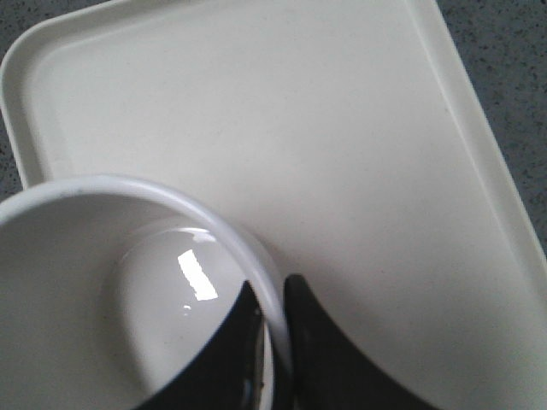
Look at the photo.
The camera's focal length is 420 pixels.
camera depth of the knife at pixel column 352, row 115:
Not found.
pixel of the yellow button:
Not in the image.
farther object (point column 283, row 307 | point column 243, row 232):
Point column 243, row 232.
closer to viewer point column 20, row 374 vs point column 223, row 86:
Point column 20, row 374.
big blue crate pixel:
Not found.
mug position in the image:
column 86, row 283
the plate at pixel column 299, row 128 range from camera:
218 mm.
